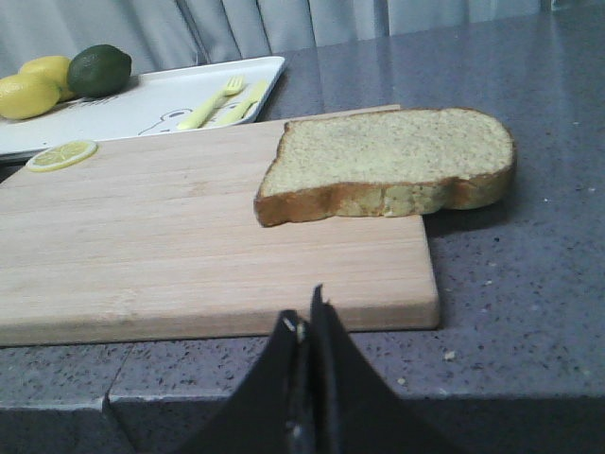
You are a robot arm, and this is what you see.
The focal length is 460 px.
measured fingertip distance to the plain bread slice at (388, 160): 0.17 m.
